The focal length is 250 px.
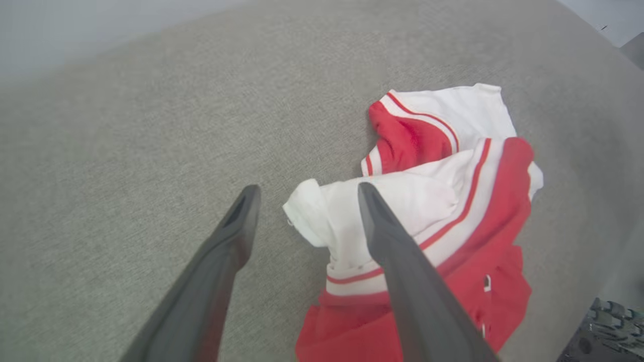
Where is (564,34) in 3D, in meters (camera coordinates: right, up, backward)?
(0.379, 0.215, -0.358)

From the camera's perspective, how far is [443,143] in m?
0.195

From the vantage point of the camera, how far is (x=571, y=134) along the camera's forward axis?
0.895 ft

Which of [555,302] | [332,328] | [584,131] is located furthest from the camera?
[584,131]

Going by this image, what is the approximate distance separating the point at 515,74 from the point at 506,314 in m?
0.277

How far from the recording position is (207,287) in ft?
0.209

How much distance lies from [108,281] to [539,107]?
44.3 cm

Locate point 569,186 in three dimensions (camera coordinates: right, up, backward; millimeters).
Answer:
(260, -13, -246)

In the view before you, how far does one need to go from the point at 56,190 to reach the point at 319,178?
20.9 centimetres

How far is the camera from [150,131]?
213mm

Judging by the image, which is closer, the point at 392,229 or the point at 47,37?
the point at 392,229

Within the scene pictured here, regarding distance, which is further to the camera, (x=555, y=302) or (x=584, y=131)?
(x=584, y=131)

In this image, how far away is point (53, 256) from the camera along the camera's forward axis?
0.167 metres

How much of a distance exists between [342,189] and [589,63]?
0.460m

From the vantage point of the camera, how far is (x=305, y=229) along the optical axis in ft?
0.471

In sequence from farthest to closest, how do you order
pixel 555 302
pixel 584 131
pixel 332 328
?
pixel 584 131 > pixel 555 302 > pixel 332 328

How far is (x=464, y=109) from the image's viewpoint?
0.812ft

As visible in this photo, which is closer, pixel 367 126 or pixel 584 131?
pixel 367 126

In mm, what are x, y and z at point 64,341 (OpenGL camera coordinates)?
(-165, -109, -148)

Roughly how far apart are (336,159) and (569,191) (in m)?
0.247

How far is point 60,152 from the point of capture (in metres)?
0.201

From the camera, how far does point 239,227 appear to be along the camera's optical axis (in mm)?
82

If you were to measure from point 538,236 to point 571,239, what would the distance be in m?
0.040
